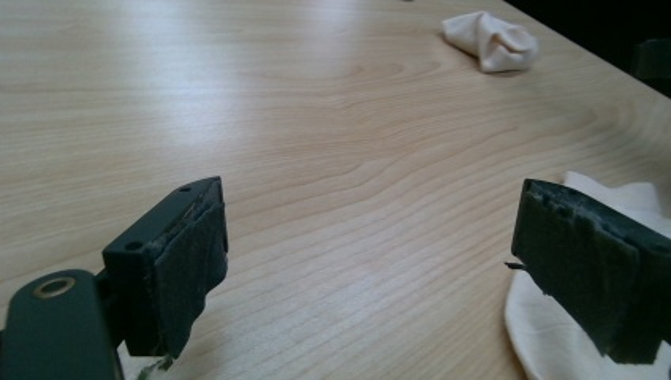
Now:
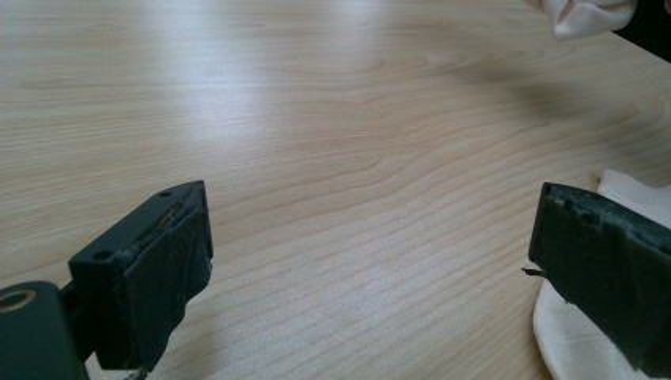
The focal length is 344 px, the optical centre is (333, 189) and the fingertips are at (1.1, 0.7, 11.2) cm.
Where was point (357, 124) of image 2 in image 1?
[337, 129]
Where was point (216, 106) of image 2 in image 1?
[197, 112]
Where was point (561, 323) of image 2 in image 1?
[529, 315]
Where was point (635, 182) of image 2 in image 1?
[594, 183]
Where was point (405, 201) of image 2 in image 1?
[385, 204]
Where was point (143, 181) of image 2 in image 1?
[125, 187]
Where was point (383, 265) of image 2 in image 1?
[365, 265]
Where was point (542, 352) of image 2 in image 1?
[512, 342]
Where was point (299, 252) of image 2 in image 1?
[284, 254]
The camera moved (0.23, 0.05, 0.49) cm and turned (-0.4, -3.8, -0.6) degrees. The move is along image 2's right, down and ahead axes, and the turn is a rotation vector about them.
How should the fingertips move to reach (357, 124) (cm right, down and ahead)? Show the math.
Same point in image 1: (337, 129)
Lens distortion: small
Without the rotation = (337, 129) rotated by (0.4, 3.8, 0.6) degrees = (361, 127)
Parallax in x = 361 - 357 = 4 px, too small to triangulate
Depth by eye ≈ 19.7 cm
Right of the camera = (x - centre x) · depth / focal length = (357 - 333) · 19.7 / 344 = 1.4 cm
Down from the camera = (y - centre y) · depth / focal length = (124 - 189) · 19.7 / 344 = -3.7 cm
Offset = (right, down, depth) - fingertips = (1.4, -3.7, 19.7) - (1.1, 0.7, 11.2) = (0.3, -4.4, 8.5) cm
Between the fingers? no
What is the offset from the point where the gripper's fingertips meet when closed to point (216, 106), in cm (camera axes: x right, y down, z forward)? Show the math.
Same point in image 1: (197, 112)
Lens distortion: small
Without the rotation = (197, 112) rotated by (0.4, 3.8, 0.6) degrees = (223, 110)
Parallax in x = 223 - 216 = 7 px, too small to triangulate
Depth by eye ≈ 17.8 cm
Right of the camera = (x - centre x) · depth / focal length = (216 - 333) · 17.8 / 344 = -6.1 cm
Down from the camera = (y - centre y) · depth / focal length = (106 - 189) · 17.8 / 344 = -4.3 cm
Offset = (right, down, depth) - fingertips = (-6.1, -4.3, 17.8) - (1.1, 0.7, 11.2) = (-7.2, -5.0, 6.6) cm
Between the fingers? no
